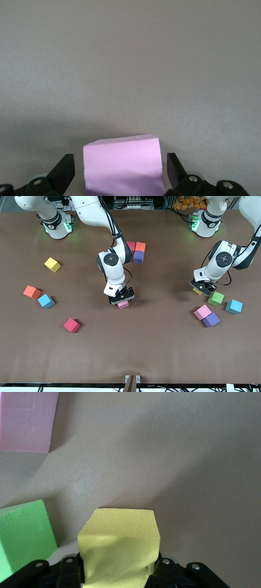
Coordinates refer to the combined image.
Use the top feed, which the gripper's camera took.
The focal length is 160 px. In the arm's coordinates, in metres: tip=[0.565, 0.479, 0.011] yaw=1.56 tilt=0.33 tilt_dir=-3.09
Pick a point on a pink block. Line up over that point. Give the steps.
Pink block: at (121, 165)
Where the gripper would land: (121, 156)
Error right in the image ≈ 0.004 m
Error up in the image ≈ 0.000 m
Image right, in the arm's axes = (cos(yaw), sin(yaw)) = (cos(1.56), sin(1.56)) = (0.011, 1.000)
Image up, in the arm's axes = (-sin(yaw), cos(yaw)) = (-1.000, 0.011)
Move = error right · image right + error up · image up = 0.004 · (0.011, 1.000) + 0.000 · (-1.000, 0.011) = (0.000, 0.004) m
Target = tip + move = (0.565, 0.479) + (0.000, 0.004) = (0.565, 0.483) m
Distance to move = √(0.000² + 0.004²) = 0.004 m
Lined up before the move (within 0.02 m)? 0.004 < 0.02, so yes
